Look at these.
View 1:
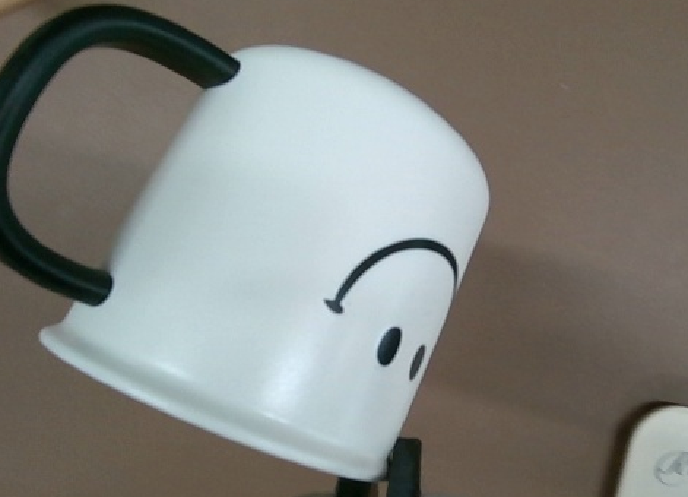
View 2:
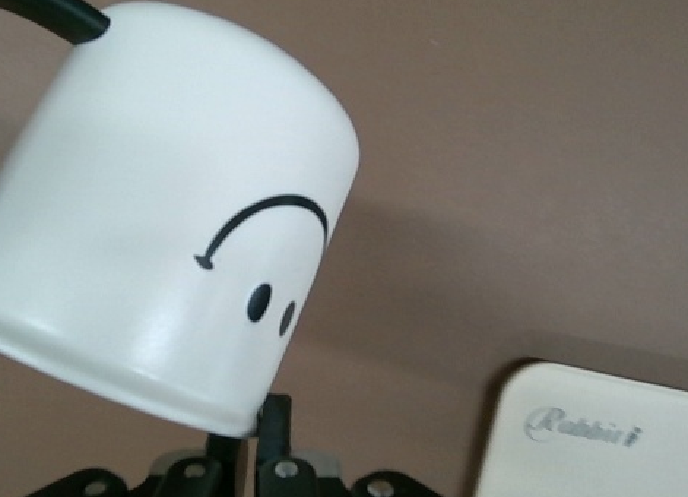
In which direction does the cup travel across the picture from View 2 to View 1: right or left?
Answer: right
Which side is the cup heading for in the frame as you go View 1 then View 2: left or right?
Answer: left
